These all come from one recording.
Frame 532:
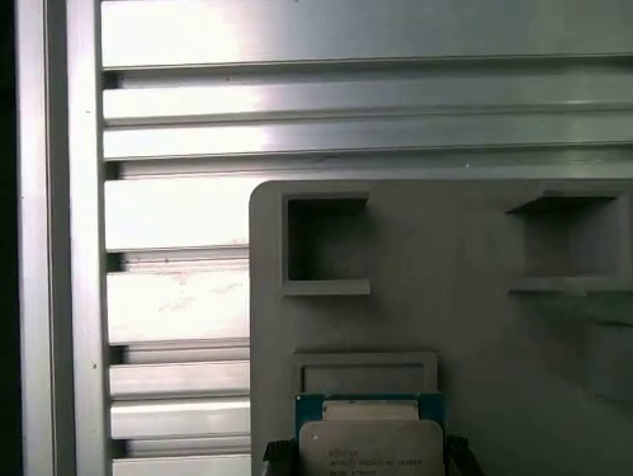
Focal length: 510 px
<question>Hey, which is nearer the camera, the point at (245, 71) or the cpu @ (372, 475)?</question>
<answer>the cpu @ (372, 475)</answer>
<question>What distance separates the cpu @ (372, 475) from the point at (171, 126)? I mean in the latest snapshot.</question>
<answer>164 mm</answer>
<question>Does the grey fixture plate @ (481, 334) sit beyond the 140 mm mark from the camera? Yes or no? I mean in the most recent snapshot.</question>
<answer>yes</answer>
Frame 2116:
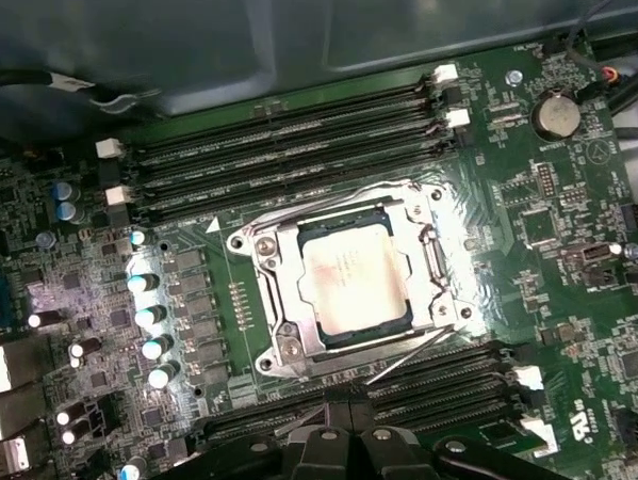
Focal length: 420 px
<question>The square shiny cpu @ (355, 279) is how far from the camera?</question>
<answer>185 mm</answer>
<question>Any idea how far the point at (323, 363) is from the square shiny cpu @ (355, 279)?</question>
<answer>40 mm</answer>
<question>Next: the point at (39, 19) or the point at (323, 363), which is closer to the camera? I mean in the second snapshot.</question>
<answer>the point at (39, 19)</answer>
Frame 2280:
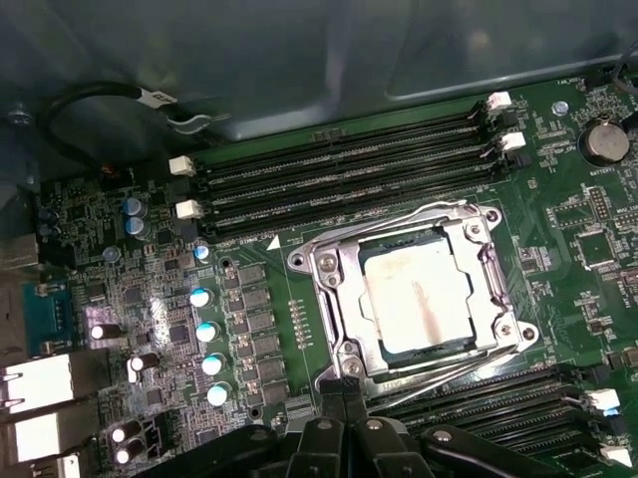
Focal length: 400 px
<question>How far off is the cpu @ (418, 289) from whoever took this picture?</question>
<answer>172 mm</answer>
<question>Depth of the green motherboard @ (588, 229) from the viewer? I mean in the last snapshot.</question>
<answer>188 mm</answer>
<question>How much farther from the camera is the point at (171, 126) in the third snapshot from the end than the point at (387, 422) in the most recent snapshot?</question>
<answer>110 mm</answer>
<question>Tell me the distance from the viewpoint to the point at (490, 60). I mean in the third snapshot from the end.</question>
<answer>223 mm</answer>
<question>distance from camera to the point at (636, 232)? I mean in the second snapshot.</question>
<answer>201 mm</answer>
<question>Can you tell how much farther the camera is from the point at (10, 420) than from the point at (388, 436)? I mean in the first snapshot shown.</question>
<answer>899 mm</answer>
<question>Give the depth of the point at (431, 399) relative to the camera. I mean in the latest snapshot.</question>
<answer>170 mm</answer>
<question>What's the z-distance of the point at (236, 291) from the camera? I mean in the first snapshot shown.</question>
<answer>218 mm</answer>
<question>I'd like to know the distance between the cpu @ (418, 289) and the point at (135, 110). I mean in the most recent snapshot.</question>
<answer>136 mm</answer>
